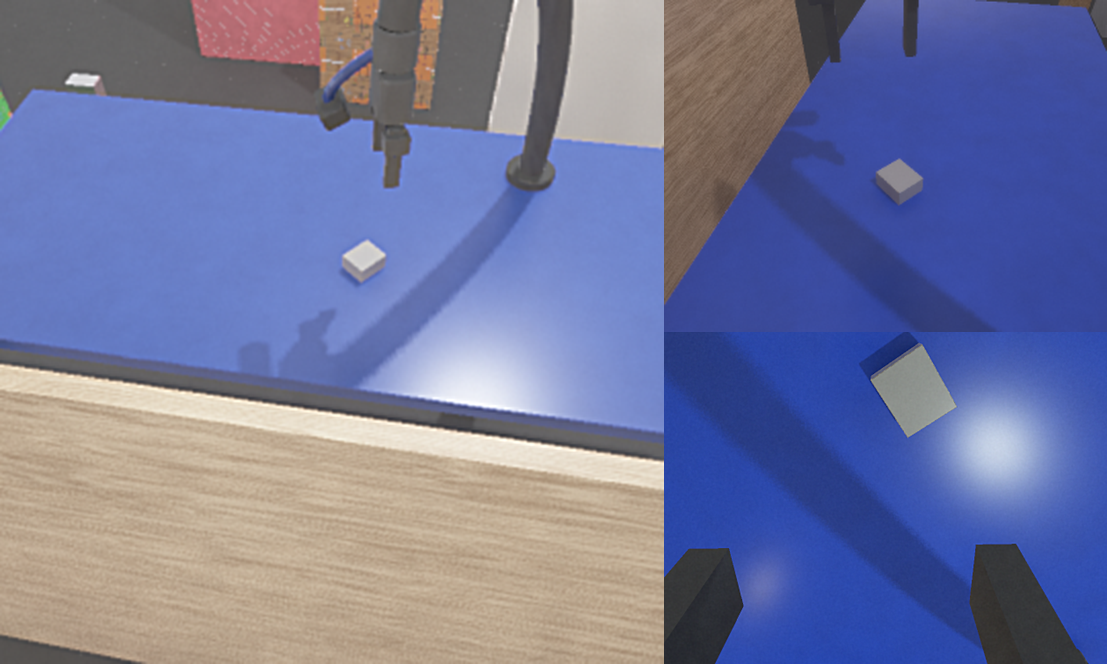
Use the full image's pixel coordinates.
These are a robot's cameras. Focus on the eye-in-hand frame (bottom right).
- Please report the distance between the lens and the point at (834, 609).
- 40.7 cm.
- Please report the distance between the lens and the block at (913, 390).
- 27.7 cm.
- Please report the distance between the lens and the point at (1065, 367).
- 29.6 cm.
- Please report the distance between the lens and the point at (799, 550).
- 37.2 cm.
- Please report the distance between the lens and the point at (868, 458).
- 32.9 cm.
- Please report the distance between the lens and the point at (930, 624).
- 41.8 cm.
